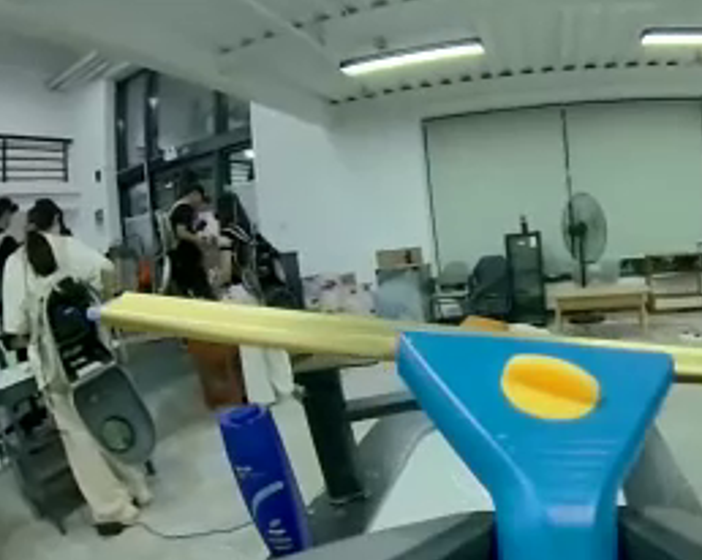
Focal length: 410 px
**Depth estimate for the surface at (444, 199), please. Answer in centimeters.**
497.2 cm

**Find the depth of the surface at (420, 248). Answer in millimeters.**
4964 mm

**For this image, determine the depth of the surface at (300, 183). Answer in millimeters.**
5560 mm

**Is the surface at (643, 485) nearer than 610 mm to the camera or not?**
yes

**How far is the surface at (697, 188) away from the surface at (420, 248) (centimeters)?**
346.1 cm

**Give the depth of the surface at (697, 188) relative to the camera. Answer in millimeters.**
3523 mm

